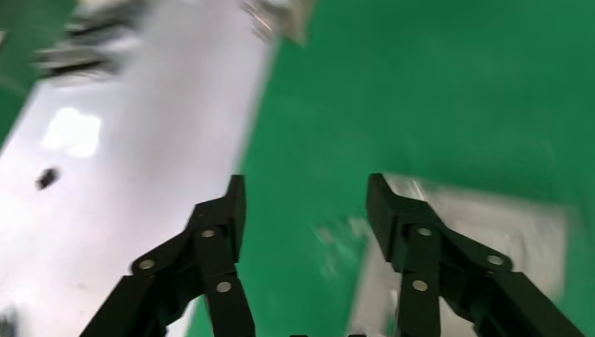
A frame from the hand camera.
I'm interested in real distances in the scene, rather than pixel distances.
Operator: For the log: distance between point (2,241) and point (581,28)?
Robot: Just about 56.1 centimetres.
Operator: Where along the depth axis is point (383,285), counting from the camera?
Robot: It's about 24.5 centimetres away.
Operator: Depth reading at point (502,29)?
Robot: The camera is 30.7 centimetres from point (502,29).
Operator: How far into the scene is point (323,74), counting from the camera?
Robot: 32.9 centimetres or so.
Operator: Can you tell how far point (2,241) is from the camera?
Robot: Somewhere near 32.7 centimetres.
Operator: Camera-to-point (581,28) range?
Robot: Maybe 29.6 centimetres.
